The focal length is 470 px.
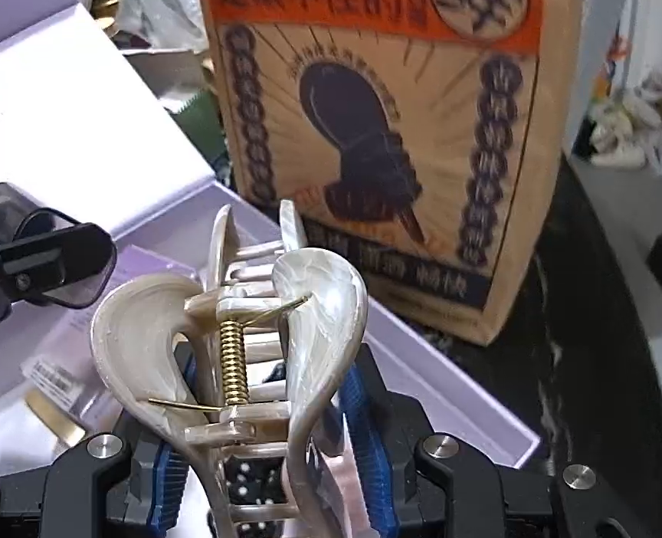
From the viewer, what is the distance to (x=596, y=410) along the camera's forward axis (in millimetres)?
207

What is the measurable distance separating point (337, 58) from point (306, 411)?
145 millimetres

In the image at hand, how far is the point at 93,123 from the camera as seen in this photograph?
0.863 ft

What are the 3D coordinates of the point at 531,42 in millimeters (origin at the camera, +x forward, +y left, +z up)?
(131, -67, 71)

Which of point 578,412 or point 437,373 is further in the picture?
point 578,412

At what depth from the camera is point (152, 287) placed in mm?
94

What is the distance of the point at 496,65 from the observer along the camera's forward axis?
14.3 cm

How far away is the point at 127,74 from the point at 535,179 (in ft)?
0.87

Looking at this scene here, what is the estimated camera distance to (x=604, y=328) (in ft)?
0.78

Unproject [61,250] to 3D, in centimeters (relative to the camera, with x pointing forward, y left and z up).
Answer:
(13.3, 8.5, 0.5)

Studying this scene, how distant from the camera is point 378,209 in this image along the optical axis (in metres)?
0.21

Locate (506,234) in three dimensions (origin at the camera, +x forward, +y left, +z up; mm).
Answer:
(187, -73, 13)

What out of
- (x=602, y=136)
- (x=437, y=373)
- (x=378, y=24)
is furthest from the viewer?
(x=602, y=136)

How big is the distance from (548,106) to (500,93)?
0.02 metres

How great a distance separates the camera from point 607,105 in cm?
154.1

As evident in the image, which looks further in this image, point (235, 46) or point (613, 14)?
point (613, 14)

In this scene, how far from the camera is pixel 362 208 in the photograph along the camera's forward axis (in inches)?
8.66

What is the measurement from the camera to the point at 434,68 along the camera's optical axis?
6.13 inches

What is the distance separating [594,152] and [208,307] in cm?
174.4

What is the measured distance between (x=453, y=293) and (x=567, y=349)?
77 millimetres

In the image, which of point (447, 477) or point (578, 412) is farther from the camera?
point (578, 412)

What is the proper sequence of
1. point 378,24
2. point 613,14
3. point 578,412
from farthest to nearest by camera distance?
point 613,14
point 578,412
point 378,24

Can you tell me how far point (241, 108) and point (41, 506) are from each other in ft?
0.64
